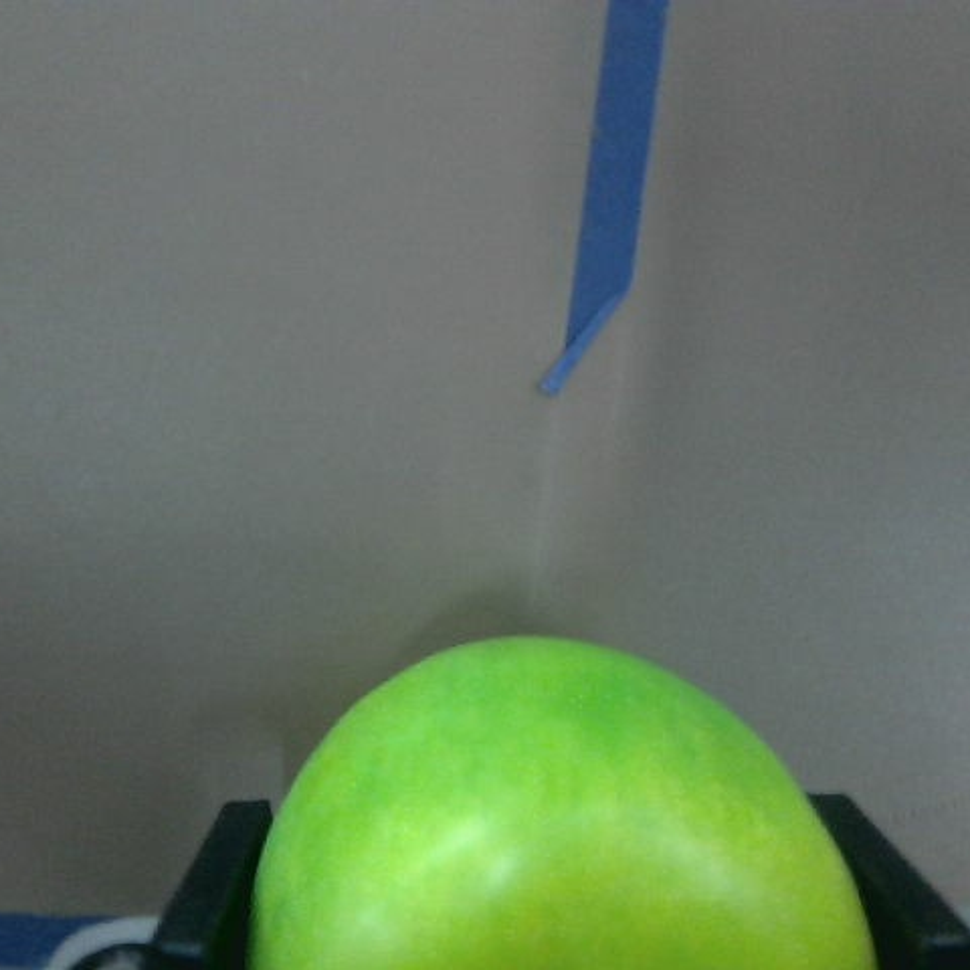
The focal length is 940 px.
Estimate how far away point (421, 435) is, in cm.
15.3
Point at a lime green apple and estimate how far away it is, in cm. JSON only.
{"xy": [536, 803], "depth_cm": 10.7}
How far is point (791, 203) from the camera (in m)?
0.156
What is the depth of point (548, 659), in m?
0.125
